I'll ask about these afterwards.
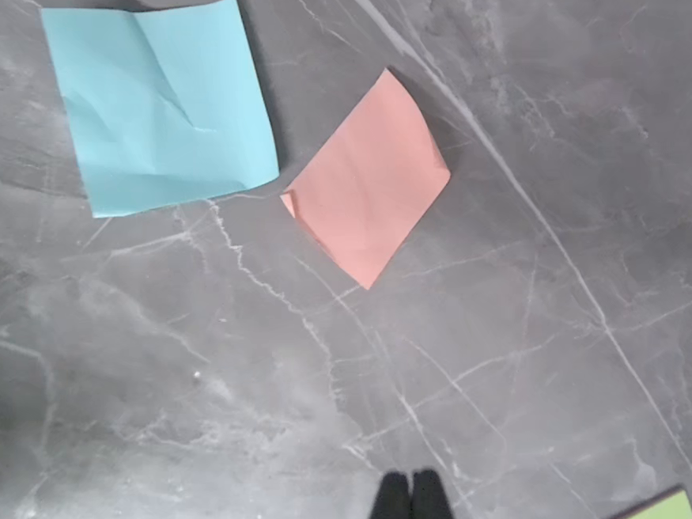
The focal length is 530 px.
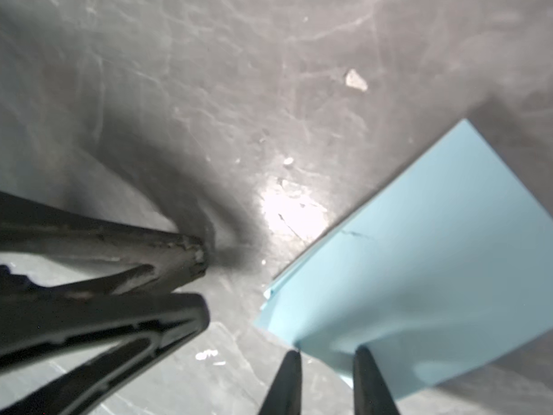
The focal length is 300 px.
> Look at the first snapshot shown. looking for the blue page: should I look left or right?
Left.
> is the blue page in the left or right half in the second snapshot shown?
Right.
